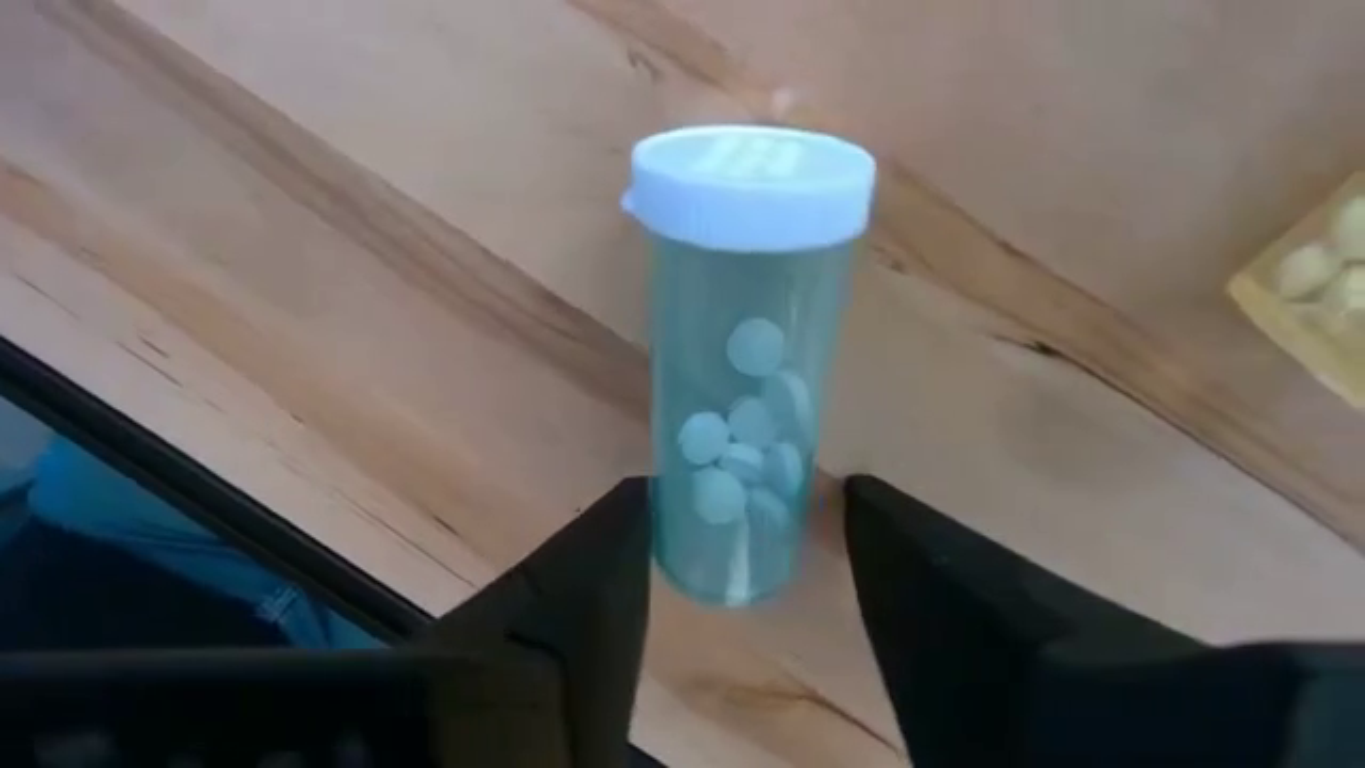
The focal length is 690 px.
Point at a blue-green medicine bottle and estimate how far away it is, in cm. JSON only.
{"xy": [747, 385], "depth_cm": 8.9}
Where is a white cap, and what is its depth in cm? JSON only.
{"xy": [751, 180], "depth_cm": 7.3}
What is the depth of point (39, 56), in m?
0.113
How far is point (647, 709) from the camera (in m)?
0.152
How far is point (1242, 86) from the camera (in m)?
0.070
